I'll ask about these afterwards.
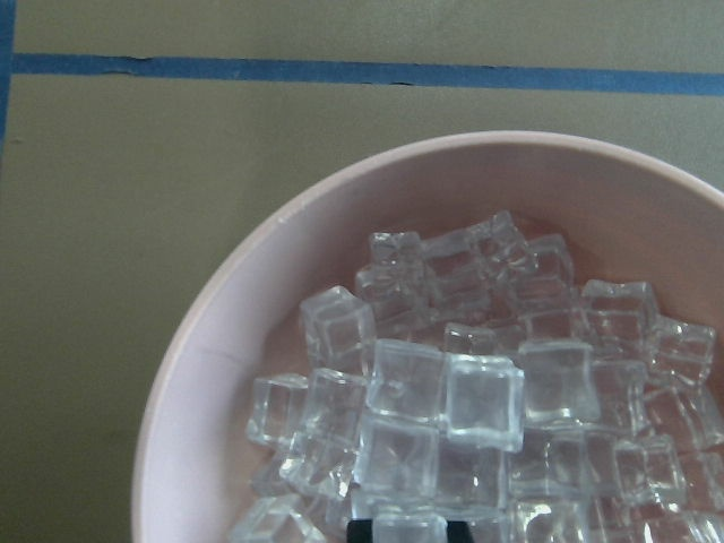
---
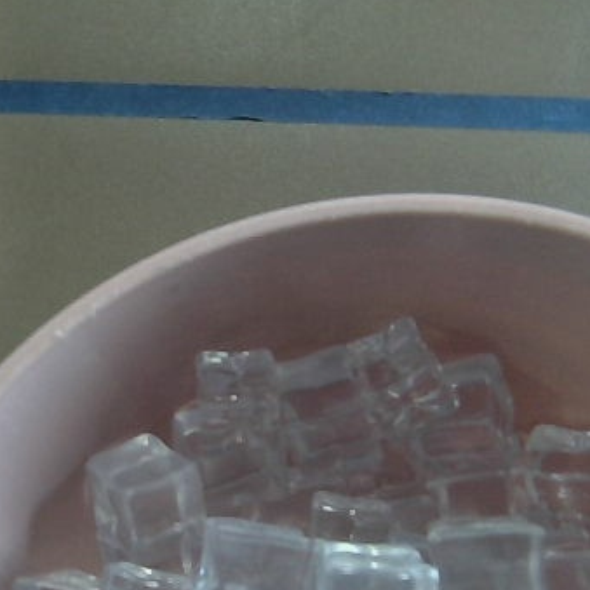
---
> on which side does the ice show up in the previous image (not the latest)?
right
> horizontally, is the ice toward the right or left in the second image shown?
left
